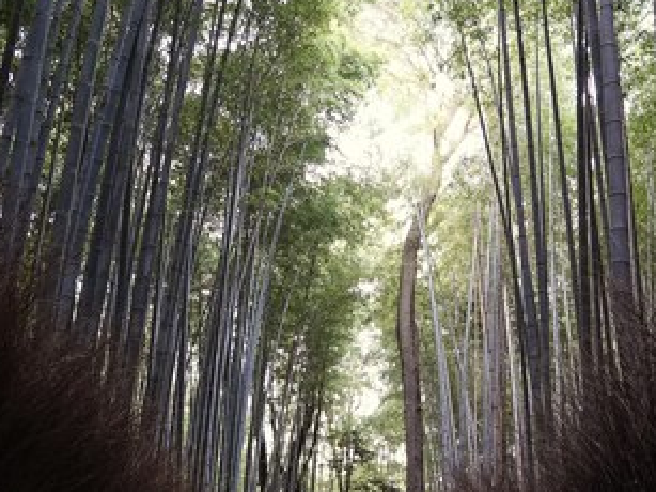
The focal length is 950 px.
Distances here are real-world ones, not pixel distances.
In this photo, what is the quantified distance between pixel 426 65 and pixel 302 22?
364cm

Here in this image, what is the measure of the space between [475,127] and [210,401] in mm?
5517

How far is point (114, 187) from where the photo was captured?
406 cm

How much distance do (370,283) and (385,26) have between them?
418cm

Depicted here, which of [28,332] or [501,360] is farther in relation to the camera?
[501,360]

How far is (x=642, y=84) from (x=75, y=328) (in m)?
5.49

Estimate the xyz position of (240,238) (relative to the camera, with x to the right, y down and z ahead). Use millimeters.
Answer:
(-739, -61, 8031)

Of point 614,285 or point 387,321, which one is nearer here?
point 614,285

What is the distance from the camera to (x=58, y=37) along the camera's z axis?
20.0 ft

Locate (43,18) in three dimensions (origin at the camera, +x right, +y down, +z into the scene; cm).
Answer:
(-103, -82, 348)

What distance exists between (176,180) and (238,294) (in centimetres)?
116

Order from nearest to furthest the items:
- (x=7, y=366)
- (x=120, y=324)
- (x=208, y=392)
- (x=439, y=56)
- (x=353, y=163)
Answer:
(x=7, y=366) < (x=120, y=324) < (x=208, y=392) < (x=439, y=56) < (x=353, y=163)

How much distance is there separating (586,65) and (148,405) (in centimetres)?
262

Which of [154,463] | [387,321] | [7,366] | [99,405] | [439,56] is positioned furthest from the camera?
[387,321]

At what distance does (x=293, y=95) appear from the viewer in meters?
8.97

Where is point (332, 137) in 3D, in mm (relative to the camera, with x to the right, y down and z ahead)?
(48, -1145, 10126)

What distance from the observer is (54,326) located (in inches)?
114

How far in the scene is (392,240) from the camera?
13917 mm

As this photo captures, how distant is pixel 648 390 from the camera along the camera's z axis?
2793 millimetres

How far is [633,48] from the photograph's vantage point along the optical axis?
7.75m

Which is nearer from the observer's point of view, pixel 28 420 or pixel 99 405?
pixel 28 420

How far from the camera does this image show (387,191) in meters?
11.8

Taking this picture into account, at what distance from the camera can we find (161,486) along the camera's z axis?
3732mm
